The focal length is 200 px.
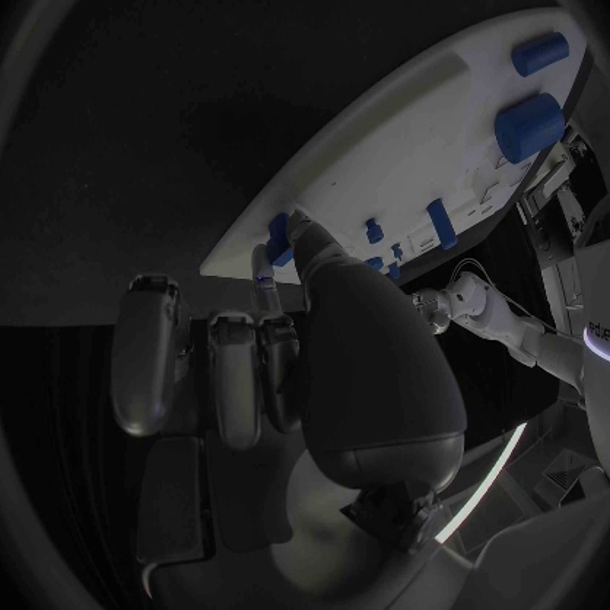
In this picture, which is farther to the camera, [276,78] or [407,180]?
[407,180]

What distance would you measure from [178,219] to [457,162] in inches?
7.96

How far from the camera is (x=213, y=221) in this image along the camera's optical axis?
12.4 centimetres

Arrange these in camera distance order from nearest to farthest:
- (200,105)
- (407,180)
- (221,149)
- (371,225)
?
(200,105)
(221,149)
(407,180)
(371,225)

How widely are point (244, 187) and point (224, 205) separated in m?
0.018

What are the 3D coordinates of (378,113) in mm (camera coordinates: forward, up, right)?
(72, 73, 35)

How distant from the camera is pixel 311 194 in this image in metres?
0.103

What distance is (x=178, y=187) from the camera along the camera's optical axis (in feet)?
0.291

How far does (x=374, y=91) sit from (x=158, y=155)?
4.27 inches

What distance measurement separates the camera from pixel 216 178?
0.313 ft

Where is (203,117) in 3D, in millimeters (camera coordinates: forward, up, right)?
(63, 65, -45)

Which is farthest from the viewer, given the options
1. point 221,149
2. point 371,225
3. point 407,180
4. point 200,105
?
point 371,225

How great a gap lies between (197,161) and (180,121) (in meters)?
0.021

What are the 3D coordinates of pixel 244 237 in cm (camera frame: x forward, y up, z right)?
(14.5, 4.2, -4.7)

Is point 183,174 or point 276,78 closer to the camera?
point 276,78

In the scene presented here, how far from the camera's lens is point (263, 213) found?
12.7cm

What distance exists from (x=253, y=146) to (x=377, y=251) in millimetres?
229

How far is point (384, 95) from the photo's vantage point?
2.67 inches

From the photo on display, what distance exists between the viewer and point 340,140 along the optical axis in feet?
0.276

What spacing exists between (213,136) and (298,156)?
46mm

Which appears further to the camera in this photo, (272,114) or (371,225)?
(371,225)

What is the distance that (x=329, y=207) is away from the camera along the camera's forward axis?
12.0 cm

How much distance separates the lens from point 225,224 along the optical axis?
13.1 centimetres
